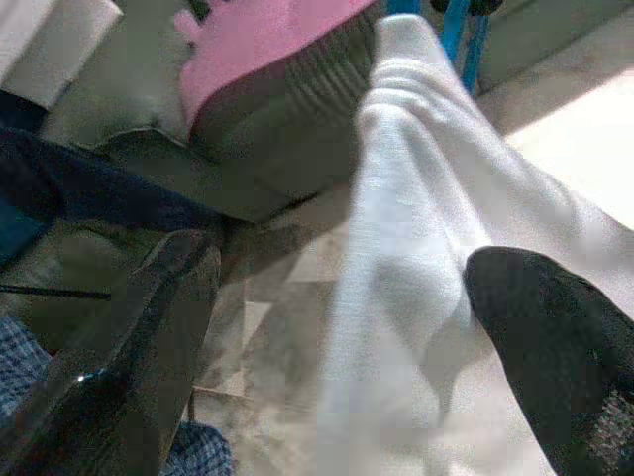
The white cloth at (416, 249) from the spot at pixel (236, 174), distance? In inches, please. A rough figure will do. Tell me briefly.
About 34 in.
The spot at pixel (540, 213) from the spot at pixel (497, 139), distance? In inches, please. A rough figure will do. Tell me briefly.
About 1 in.
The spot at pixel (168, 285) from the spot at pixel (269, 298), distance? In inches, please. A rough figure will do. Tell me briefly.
About 39 in.
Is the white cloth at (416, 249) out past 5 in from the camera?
nope
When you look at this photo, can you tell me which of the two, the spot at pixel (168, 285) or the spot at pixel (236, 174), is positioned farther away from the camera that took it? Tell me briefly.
Looks like the spot at pixel (236, 174).
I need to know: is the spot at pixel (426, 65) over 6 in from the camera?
nope
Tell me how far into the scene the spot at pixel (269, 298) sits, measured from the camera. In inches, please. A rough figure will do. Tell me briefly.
About 41 in from the camera.
